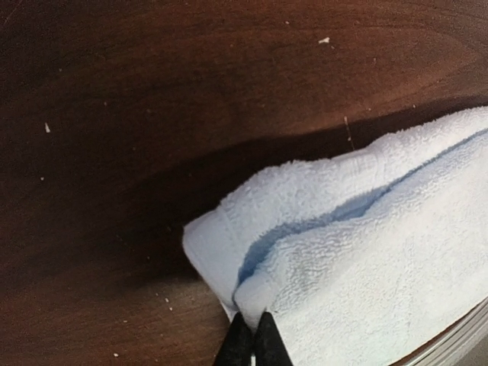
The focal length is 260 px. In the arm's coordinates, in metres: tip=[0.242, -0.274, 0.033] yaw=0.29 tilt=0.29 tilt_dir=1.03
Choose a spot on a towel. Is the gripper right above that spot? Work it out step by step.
Towel: at (360, 245)
Spot straight below the gripper: (241, 288)
Gap right in the image ≈ 0.049 m
Gap up in the image ≈ 0.026 m
Image right, in the arm's axes = (cos(yaw), sin(yaw)) = (cos(0.29), sin(0.29)) = (0.958, 0.286)
Image up, in the arm's axes = (-sin(yaw), cos(yaw)) = (-0.286, 0.958)
Move = gap right × image right + gap up × image up = 0.049 × (0.958, 0.286) + 0.026 × (-0.286, 0.958) = (0.040, 0.039) m
Target = tip + move = (0.242, -0.274) + (0.040, 0.039) = (0.282, -0.235) m
Distance to move = √(0.040² + 0.039²) = 0.056 m
Lined up (within 0.02 m)? 0.056 ≥ 0.02, so no
